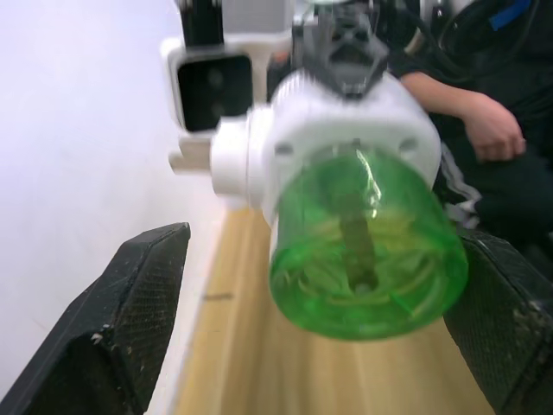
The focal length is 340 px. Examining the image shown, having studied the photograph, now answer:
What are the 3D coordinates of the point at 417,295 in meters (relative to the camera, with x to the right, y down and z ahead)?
(0.033, 0.021, 0.078)

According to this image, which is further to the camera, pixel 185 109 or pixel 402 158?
pixel 185 109

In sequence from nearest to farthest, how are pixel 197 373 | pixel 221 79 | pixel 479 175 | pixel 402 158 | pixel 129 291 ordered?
pixel 129 291
pixel 402 158
pixel 221 79
pixel 197 373
pixel 479 175

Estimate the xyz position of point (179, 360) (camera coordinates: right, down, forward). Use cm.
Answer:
(-10.5, 16.9, 37.0)

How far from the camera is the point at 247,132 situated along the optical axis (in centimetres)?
10.5

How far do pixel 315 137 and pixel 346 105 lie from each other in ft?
0.041

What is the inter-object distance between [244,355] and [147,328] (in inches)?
13.00

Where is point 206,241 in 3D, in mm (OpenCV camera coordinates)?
(-102, 55, 513)

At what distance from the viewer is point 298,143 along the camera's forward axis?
0.306ft

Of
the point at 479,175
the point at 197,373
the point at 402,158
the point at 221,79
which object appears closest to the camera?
the point at 402,158

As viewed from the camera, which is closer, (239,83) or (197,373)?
(239,83)

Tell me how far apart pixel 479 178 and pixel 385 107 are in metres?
0.853

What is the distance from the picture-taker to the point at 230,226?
59.9 centimetres

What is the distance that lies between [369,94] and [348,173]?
0.029 m

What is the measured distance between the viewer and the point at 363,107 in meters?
0.093

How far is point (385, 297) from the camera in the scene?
0.259 feet

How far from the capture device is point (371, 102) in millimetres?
95

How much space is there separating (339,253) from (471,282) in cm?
3.0

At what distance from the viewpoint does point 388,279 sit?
0.077 metres

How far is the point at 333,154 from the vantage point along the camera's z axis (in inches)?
3.56

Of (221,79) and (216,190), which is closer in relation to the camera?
(216,190)

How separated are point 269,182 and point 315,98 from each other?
0.027 m

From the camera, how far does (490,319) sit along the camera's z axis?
6.9 cm
